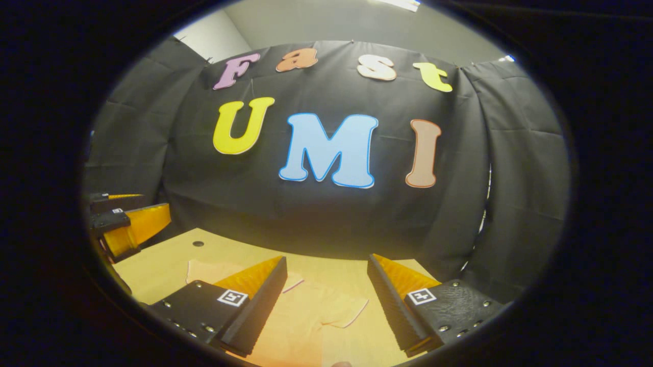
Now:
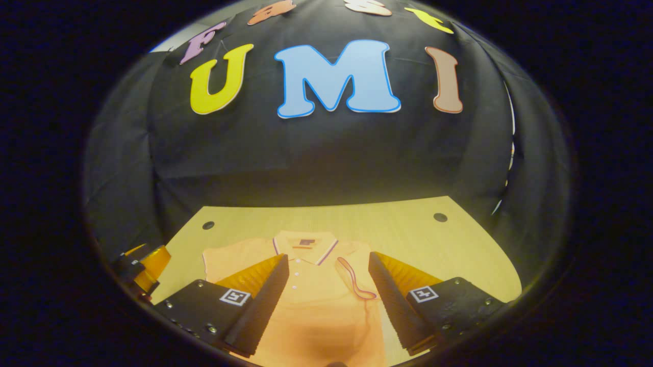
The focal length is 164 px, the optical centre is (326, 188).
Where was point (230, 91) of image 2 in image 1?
[247, 142]
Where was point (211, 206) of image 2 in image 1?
[204, 230]
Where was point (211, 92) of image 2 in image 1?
[232, 135]
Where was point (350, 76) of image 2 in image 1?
[339, 153]
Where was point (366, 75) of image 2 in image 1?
[352, 153]
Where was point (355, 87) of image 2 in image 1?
[341, 164]
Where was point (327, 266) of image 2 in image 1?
[287, 298]
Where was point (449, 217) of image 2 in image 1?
hidden
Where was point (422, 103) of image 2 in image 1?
[396, 178]
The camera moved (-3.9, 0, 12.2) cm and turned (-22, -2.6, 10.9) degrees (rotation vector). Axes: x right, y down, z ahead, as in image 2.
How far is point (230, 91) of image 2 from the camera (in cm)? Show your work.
Match in image 1: (247, 142)
Lens distortion: too large to triangulate
Depth ≈ 36.1 cm
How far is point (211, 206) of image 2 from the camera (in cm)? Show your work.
Match in image 1: (204, 230)
Lens distortion: too large to triangulate
Depth ≈ 58.6 cm
